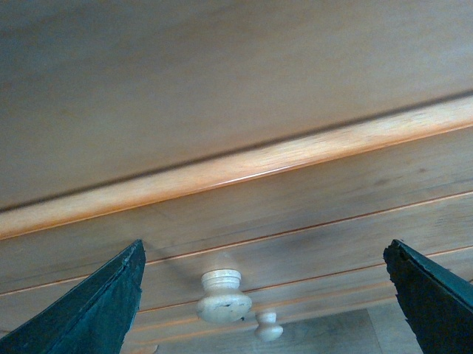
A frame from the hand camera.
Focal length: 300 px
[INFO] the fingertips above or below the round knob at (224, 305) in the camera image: above
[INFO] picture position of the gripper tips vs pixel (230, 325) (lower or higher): higher
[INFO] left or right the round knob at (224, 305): left
